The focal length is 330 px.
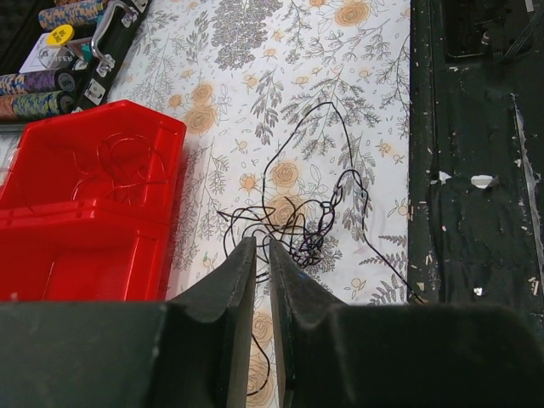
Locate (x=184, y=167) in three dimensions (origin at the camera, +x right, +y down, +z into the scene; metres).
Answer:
(-0.091, -0.045, 0.379)

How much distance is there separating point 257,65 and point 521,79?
27.0 centimetres

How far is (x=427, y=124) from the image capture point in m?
0.309

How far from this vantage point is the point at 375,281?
0.265m

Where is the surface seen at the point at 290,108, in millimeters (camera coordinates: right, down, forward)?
(27, -108, 364)

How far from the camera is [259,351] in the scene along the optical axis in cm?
27.3

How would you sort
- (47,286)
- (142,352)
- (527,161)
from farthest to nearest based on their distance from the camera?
(47,286) > (527,161) > (142,352)

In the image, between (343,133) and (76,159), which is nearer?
(343,133)

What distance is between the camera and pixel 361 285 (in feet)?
0.879

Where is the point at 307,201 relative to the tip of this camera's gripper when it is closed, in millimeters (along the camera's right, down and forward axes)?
(41, -24, 164)

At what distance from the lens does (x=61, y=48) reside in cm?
53.0

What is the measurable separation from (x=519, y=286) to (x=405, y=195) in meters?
0.103

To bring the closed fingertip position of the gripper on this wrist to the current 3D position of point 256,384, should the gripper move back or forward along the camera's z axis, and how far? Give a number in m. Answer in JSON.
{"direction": "forward", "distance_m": 0.114}

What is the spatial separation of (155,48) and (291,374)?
0.531 m

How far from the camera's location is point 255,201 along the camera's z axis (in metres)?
0.331

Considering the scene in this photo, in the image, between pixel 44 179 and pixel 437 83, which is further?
pixel 44 179

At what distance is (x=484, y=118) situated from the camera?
0.959 feet

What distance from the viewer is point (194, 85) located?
0.430 meters

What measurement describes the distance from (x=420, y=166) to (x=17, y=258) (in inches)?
16.09

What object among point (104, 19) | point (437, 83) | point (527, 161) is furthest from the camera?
point (104, 19)

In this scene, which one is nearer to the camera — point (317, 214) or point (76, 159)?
point (317, 214)

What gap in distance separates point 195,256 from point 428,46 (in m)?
0.321

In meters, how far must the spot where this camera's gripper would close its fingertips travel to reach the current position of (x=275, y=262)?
0.034

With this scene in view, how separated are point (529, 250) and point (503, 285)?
3.2 cm

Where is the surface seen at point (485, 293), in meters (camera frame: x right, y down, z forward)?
(0.161, 0.063, 0.241)

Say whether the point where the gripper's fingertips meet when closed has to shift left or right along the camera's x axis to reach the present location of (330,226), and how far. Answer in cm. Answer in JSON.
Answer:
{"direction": "right", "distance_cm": 5.9}

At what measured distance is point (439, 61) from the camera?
0.331 m
